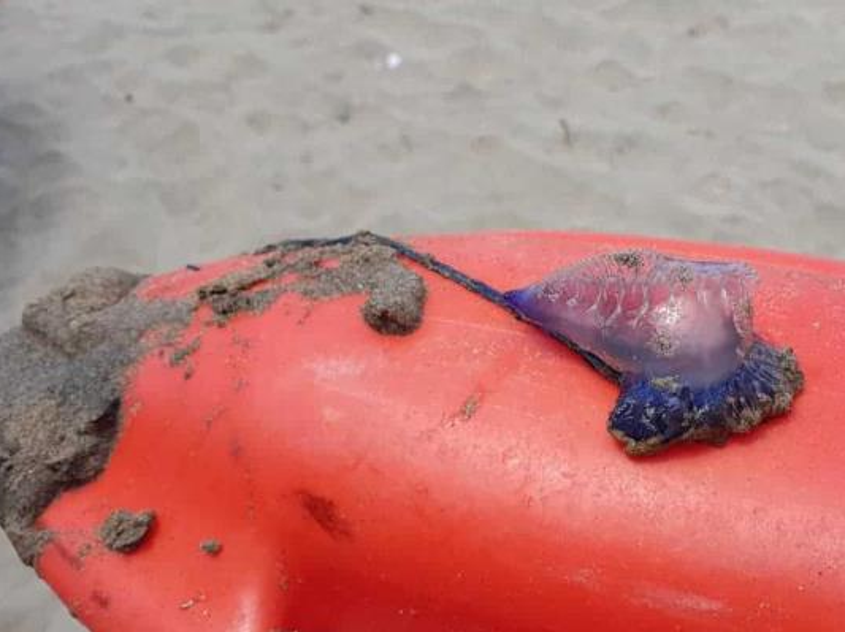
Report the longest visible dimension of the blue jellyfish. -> It comes to about 21.0 cm.
